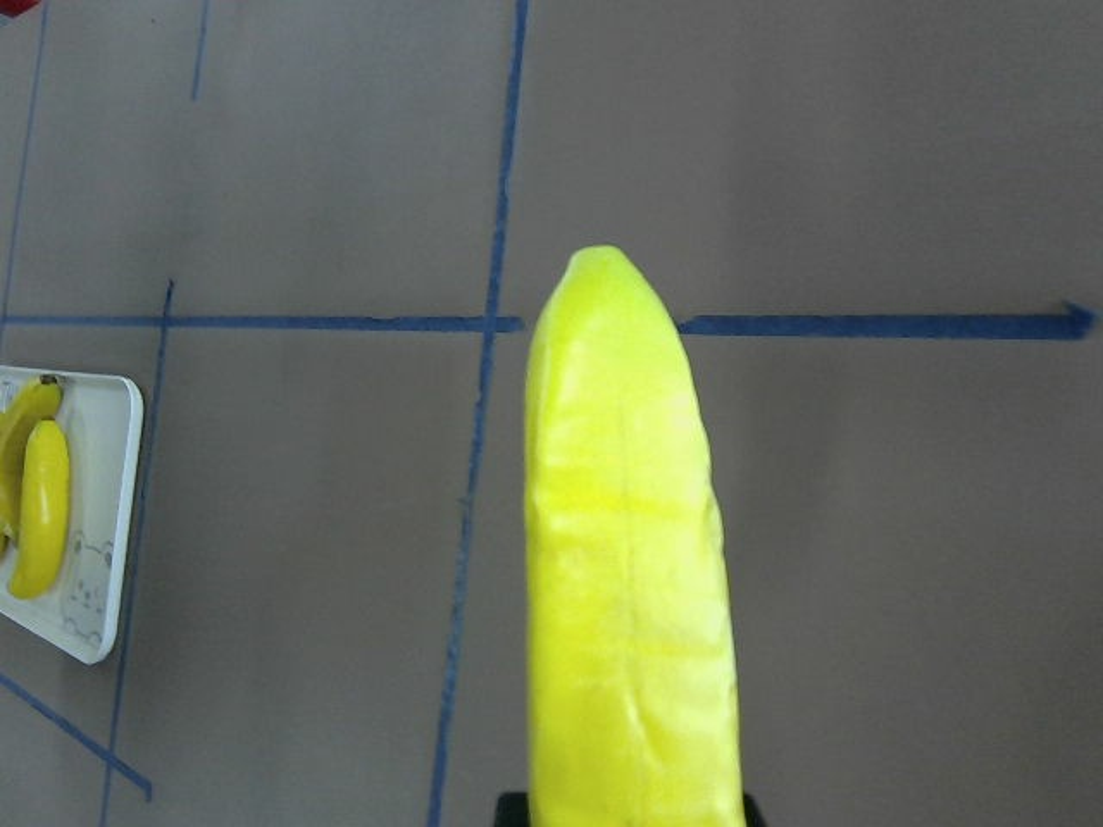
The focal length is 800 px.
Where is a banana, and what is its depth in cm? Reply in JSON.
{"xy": [633, 707], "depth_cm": 12.4}
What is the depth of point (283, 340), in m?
0.620
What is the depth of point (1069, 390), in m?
0.308
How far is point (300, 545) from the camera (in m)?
0.583
